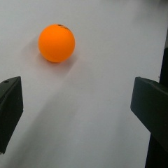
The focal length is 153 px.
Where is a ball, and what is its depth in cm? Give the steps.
Pixel: (56, 42)
Edges: (56, 24), (56, 62)
Apparent size = 62 - 24 = 38 px
Physical size: about 3.9 cm
Depth = focal length * physical size / apparent size = 153 * 3.9 / 38 = 15.7 cm
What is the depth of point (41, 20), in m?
0.210
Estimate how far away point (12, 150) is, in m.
0.128
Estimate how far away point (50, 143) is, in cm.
13.5
